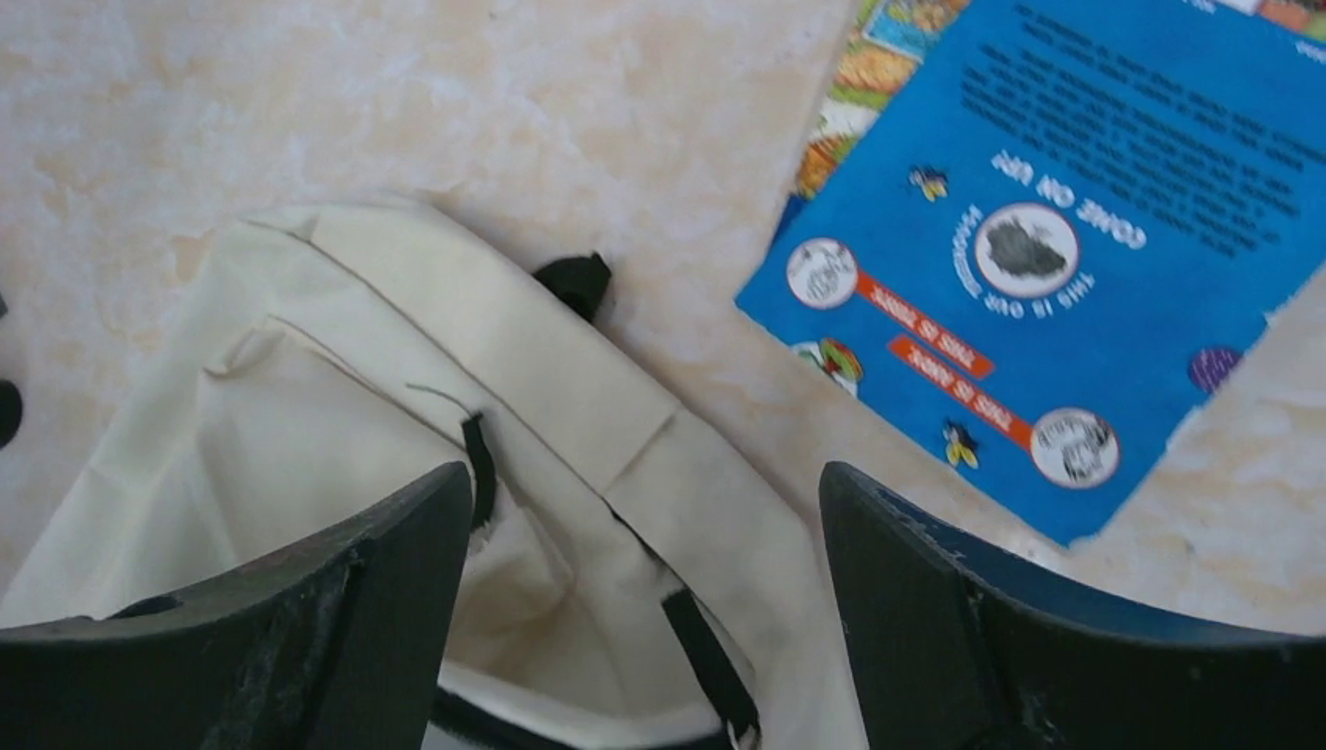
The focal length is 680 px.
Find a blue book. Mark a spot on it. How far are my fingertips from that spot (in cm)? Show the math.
Where the fingertips would meet: pixel (645, 473), depth ≈ 14.9 cm
Blue book: pixel (1034, 272), depth ≈ 20.8 cm
Ahead = object depth − fingertip depth = 20.8 − 14.9 = 5.9 cm
Right of the fingertips ≈ 11.9 cm
Down from the fingertips ≈ -5.4 cm
Total distance = √(ahead² + right² + down²) = √(5.9² + 11.9² + (-5.4)²) = 14.3 cm
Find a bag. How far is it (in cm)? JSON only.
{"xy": [374, 358], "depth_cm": 28.4}
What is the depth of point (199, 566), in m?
0.268
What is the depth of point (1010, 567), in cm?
8.8
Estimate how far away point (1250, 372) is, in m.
0.230
